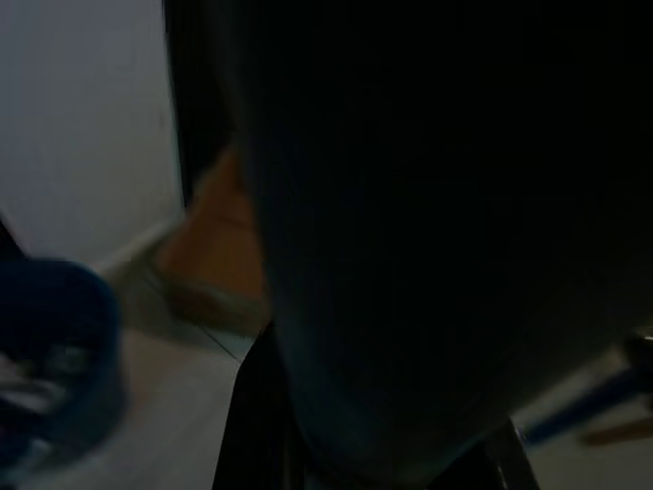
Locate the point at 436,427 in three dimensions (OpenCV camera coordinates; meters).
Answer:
(0.018, 0.030, 0.067)

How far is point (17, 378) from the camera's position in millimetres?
716

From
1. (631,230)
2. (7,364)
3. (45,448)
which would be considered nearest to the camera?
(631,230)

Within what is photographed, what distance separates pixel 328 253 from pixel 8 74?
2.169 ft

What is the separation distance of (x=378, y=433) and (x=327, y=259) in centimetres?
3.1

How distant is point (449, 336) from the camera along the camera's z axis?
62mm

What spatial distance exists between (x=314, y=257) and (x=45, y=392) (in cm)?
84.2

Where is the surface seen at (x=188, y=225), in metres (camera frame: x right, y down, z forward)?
(-0.296, -0.041, 0.872)

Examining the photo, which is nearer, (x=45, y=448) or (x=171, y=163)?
(x=45, y=448)

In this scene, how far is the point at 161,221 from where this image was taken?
943 mm

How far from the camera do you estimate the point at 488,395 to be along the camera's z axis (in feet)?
0.22

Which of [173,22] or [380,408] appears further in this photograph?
[173,22]

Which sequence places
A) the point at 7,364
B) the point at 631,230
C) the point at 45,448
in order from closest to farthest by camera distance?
1. the point at 631,230
2. the point at 45,448
3. the point at 7,364

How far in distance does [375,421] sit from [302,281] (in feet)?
0.09

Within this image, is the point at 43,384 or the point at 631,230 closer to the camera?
the point at 631,230

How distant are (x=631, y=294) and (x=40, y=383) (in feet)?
2.91

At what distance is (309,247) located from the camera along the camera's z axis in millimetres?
62

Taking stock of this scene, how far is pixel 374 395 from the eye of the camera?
2.58 inches

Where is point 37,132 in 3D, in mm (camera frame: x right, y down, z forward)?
(-427, -166, 601)

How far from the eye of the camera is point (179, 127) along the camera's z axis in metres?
0.81

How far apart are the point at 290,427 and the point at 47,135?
716mm

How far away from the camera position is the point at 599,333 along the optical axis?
65mm

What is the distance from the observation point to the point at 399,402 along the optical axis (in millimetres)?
66
